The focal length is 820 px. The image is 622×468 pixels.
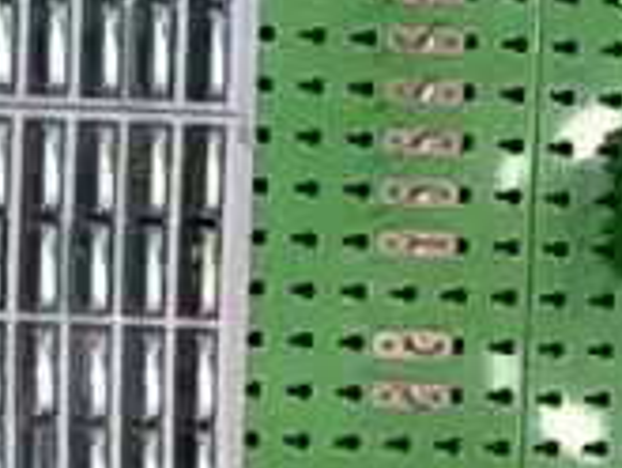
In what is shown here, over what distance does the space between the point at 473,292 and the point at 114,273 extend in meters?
0.348

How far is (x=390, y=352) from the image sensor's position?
80.0cm

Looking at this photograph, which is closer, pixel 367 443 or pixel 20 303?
pixel 20 303

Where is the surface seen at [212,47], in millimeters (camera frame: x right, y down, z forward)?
(-76, -147, 656)

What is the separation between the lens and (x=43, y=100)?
0.658 meters

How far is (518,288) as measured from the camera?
79.7 centimetres

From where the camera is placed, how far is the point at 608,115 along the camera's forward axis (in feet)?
2.618

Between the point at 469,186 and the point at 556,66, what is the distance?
0.485 ft

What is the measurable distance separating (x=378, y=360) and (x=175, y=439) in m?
0.233

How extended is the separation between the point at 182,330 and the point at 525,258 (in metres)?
0.351

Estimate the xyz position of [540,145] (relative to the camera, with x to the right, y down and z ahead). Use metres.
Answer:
(0.229, -0.088, 0.800)

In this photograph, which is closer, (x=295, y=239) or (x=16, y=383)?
(x=16, y=383)

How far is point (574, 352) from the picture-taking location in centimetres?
79.4

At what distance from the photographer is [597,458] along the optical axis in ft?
2.589

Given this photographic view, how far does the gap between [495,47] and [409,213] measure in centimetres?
18.5

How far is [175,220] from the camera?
65.2 centimetres

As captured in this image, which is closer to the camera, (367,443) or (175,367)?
(175,367)

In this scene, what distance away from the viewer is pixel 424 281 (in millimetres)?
801

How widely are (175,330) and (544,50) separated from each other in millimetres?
452

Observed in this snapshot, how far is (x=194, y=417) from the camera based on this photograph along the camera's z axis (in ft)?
2.140

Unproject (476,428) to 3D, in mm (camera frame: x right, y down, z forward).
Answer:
(166, 194, 795)
